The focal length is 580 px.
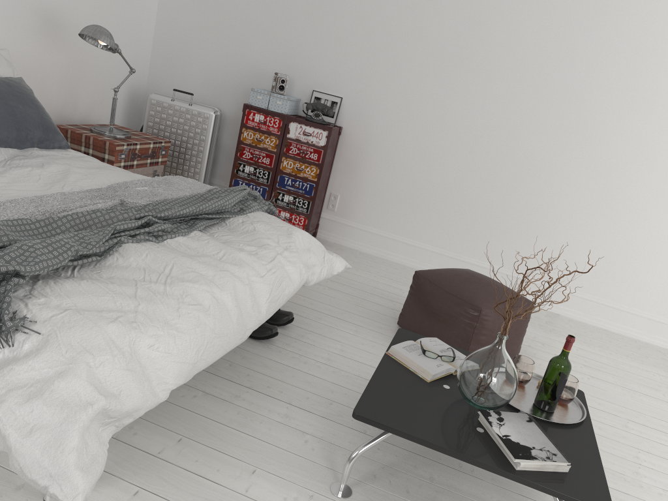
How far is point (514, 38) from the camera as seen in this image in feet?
13.6

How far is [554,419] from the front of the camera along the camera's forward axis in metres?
2.13

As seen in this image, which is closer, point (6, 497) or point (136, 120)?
point (6, 497)

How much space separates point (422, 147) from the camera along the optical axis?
14.7 ft

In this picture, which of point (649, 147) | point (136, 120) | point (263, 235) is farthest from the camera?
point (136, 120)

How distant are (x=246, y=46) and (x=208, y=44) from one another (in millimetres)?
351

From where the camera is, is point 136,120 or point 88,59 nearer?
point 88,59

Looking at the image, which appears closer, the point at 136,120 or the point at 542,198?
the point at 542,198

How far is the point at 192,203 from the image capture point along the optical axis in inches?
111

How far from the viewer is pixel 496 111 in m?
4.27

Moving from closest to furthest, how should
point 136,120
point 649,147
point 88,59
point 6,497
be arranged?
point 6,497 < point 649,147 < point 88,59 < point 136,120

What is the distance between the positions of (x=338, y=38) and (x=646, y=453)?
3.46m

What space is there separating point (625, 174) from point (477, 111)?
1.14 meters

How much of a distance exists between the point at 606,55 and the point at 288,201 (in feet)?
8.25

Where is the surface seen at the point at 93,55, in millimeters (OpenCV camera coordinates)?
(-1805, -1462, 4344)

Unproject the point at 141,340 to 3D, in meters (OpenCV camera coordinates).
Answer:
(-0.55, 0.26, 1.65)

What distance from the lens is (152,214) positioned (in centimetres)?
236

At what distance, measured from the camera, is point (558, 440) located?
1997mm

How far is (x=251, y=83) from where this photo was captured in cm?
478

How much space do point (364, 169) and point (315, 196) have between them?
0.47m

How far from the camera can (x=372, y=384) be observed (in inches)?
80.9

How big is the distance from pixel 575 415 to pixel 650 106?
2718 millimetres

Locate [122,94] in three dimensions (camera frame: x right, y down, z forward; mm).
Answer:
(-1753, -1294, 4790)
